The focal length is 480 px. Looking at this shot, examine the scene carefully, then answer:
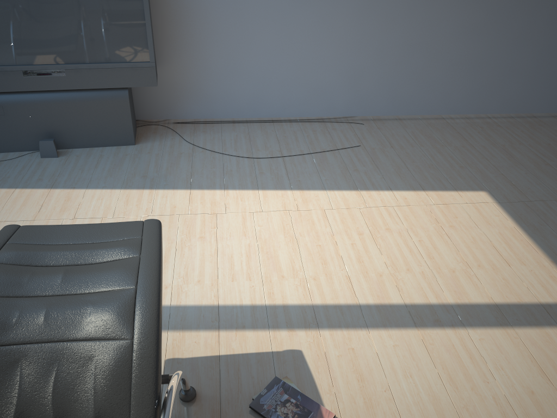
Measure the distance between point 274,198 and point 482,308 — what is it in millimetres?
1560

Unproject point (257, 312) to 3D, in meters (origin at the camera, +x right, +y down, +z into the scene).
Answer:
(-0.11, 0.54, 2.52)

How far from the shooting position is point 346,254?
116 inches

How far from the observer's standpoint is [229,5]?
4.09 meters

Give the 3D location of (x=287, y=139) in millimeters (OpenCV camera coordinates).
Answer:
(81, -626, 4352)

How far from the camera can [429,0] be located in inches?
168

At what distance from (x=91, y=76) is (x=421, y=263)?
113 inches

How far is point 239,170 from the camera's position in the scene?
3.84 m

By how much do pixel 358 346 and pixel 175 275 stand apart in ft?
3.59

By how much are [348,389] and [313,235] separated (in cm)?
116

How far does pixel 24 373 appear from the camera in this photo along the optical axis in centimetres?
143

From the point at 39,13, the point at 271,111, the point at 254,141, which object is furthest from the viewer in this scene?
the point at 271,111

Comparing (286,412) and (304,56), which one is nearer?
(286,412)

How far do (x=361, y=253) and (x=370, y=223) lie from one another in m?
0.35

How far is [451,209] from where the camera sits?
11.3ft

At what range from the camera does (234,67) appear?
14.3 ft

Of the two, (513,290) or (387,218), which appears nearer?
(513,290)

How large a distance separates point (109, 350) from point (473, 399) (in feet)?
5.14

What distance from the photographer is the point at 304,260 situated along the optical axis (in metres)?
2.90

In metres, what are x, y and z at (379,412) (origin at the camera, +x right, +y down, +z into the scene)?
(0.43, 0.86, 2.05)

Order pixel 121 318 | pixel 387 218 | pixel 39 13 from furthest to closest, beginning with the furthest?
pixel 39 13
pixel 387 218
pixel 121 318

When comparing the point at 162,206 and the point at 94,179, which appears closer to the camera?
the point at 162,206

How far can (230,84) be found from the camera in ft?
14.6
